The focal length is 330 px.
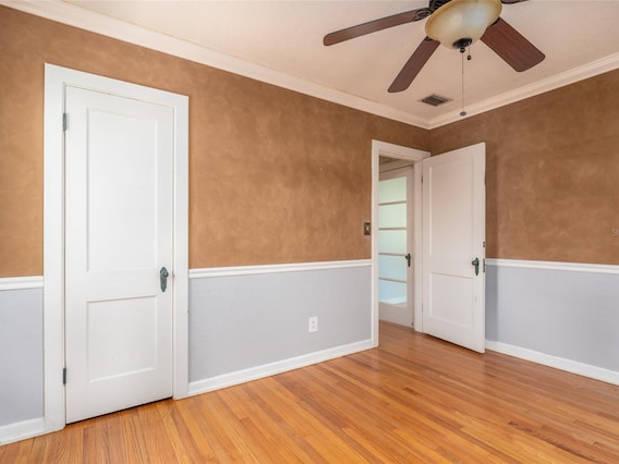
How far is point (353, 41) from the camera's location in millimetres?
2334

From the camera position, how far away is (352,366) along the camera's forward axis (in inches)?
115

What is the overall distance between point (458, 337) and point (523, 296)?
0.73 m

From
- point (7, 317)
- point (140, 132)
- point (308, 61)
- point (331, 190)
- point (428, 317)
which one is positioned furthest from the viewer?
point (428, 317)

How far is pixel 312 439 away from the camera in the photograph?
187cm

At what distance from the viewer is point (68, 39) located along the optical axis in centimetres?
196

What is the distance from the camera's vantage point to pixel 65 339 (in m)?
1.94

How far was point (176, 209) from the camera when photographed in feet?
7.47

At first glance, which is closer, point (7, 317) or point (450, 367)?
point (7, 317)

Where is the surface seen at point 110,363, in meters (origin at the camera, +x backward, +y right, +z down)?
(-2.08, -1.29, 0.85)

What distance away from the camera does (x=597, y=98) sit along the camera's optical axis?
2.73 metres

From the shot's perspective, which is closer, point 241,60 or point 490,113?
point 241,60

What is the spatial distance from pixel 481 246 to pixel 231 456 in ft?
9.00

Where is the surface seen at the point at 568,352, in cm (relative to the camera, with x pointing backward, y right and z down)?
(-284, 221, 103)

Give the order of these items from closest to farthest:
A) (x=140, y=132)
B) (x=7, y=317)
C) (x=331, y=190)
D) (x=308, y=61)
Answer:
(x=7, y=317), (x=140, y=132), (x=308, y=61), (x=331, y=190)

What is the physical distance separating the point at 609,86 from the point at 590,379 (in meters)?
2.35

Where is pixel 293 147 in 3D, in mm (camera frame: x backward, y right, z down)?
(-2866, -142, -743)

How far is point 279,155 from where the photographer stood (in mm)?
2779

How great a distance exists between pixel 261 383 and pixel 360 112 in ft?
8.77

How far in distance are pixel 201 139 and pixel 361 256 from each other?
73.2 inches

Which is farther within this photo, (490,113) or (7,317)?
(490,113)

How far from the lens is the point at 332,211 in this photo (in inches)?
122

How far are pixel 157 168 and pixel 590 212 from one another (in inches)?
134
